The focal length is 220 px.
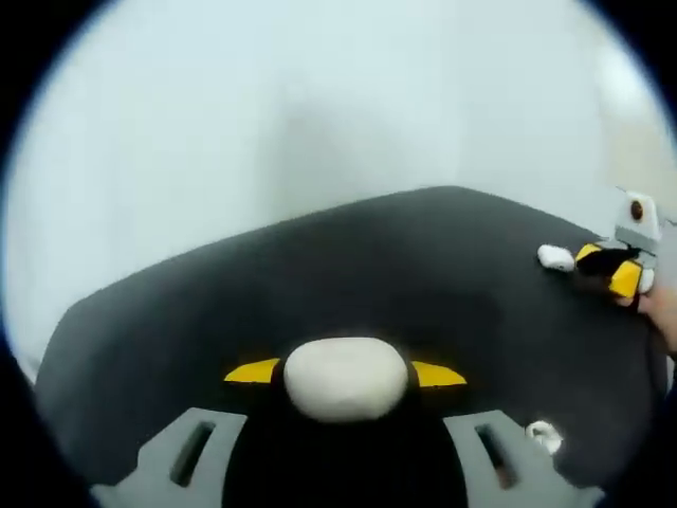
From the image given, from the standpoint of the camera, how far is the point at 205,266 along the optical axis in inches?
10.90

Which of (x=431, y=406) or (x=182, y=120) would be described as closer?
(x=431, y=406)

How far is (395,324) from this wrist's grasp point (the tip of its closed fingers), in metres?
0.060

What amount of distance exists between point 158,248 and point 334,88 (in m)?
0.473

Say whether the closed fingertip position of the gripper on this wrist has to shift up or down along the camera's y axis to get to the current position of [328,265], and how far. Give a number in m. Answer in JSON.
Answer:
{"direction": "up", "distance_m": 0.046}

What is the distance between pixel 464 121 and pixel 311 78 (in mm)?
502

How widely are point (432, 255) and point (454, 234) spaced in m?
0.086

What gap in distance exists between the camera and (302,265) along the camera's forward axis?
26.1 cm

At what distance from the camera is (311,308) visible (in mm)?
193

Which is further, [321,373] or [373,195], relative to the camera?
[373,195]

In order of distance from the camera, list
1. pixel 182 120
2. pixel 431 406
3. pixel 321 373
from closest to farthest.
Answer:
pixel 431 406, pixel 321 373, pixel 182 120

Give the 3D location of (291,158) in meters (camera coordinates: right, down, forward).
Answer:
(-0.107, -0.199, 0.394)

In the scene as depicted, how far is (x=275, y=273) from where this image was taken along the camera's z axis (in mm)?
248

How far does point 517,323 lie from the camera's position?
14.6cm

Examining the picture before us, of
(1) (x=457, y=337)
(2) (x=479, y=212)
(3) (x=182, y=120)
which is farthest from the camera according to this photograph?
(2) (x=479, y=212)

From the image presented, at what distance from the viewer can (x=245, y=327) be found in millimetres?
172

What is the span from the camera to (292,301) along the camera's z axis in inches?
7.97

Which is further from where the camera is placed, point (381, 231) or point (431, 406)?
point (381, 231)

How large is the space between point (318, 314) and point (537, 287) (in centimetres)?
23.6

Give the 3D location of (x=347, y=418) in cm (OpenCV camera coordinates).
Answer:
(0.0, 6.2, 7.2)

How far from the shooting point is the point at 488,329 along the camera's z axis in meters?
0.148

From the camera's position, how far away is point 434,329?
158mm

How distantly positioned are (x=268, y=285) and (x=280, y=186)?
253 millimetres

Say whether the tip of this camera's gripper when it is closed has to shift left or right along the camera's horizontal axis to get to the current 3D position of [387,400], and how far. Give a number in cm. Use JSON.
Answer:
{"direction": "right", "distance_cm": 1.9}

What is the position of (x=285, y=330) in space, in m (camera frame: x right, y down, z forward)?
(-0.049, 0.056, 0.169)

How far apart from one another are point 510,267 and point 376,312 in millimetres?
182

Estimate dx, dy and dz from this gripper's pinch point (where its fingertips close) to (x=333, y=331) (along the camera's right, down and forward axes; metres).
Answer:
(-0.007, 0.004, 0.042)
